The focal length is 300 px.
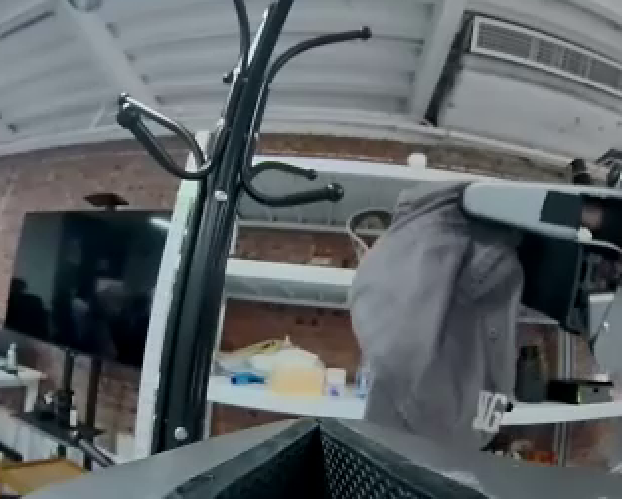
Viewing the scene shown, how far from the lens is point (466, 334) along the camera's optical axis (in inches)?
6.86

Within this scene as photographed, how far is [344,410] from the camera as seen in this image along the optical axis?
32.10 inches

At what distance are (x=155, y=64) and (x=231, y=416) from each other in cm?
229.4

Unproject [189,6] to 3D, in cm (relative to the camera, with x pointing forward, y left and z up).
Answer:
(140.0, 67.6, 139.1)

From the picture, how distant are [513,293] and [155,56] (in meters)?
2.363

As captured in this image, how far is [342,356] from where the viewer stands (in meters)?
1.468

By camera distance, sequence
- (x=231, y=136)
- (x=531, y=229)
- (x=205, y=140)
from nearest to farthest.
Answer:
(x=531, y=229) → (x=231, y=136) → (x=205, y=140)

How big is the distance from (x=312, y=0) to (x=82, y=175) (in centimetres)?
197.3

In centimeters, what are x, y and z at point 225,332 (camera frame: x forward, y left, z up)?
(151.7, 45.5, -44.1)

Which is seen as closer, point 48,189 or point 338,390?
point 338,390

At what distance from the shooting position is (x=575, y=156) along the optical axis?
1.677 metres

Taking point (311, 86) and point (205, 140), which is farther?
point (311, 86)

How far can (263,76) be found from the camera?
386mm

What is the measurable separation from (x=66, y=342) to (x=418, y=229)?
1.597 m

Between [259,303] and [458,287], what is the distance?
4.786 ft

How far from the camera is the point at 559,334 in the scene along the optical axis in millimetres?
1430

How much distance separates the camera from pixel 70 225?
1302 mm

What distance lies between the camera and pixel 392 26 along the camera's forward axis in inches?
57.67

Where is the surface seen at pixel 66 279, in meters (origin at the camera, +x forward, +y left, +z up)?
(1.219, 1.193, -0.126)

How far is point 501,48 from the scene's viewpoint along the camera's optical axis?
47.21 inches

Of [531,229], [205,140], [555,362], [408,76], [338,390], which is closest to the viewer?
[531,229]

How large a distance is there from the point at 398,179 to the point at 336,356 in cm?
91.4

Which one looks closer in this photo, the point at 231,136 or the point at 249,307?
the point at 231,136
